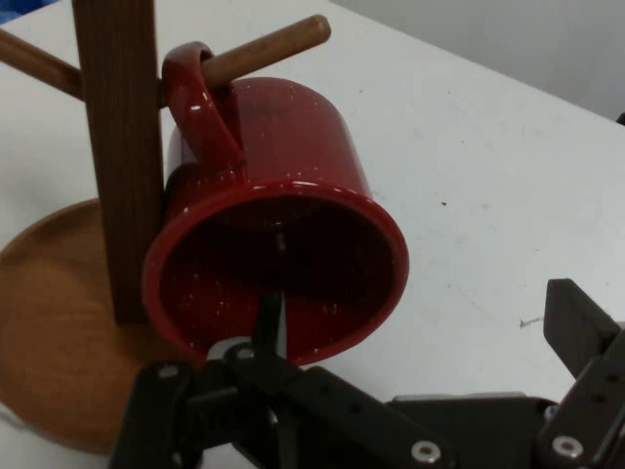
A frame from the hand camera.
[INFO] depth at the spot at pixel (437, 247): 37.2 cm
[INFO] the spot at pixel (67, 77) depth: 19.9 cm
[INFO] closer to viewer the spot at pixel (11, 148) vs the spot at pixel (401, 21): The spot at pixel (11, 148)
[INFO] the spot at pixel (300, 104) observed depth: 24.9 cm
[INFO] the spot at pixel (41, 428) → the spot at pixel (11, 148) length: 19.7 cm
